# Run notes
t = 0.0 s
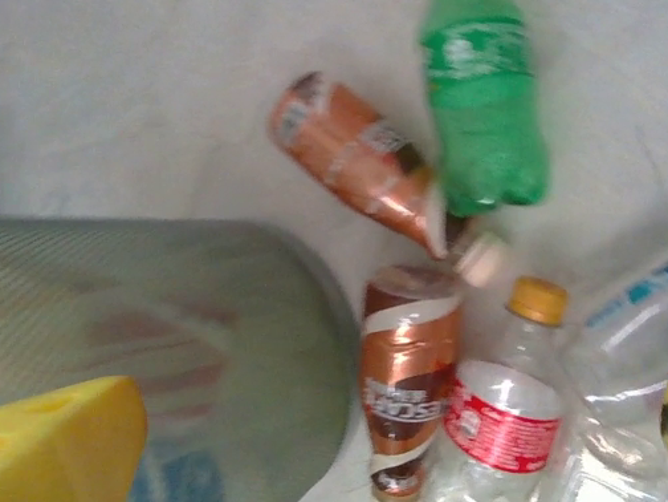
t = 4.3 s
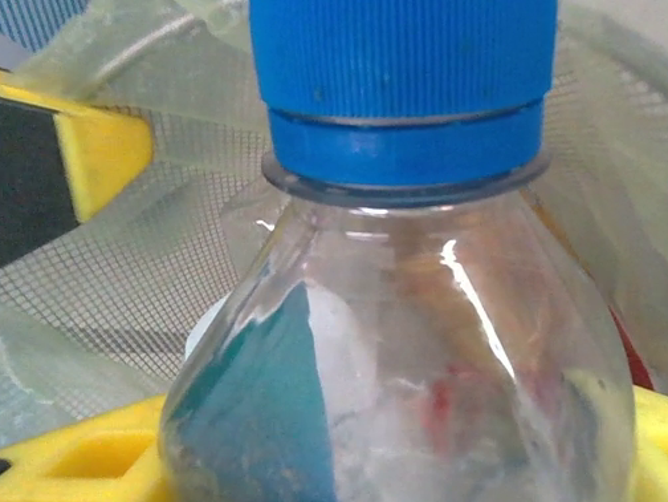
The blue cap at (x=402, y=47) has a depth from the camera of 5.5 centimetres.
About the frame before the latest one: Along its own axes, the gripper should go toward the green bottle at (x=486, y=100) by 4.5 centimetres right and 0.3 centimetres up.
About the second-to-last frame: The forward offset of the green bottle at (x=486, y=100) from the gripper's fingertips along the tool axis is 19.6 centimetres.
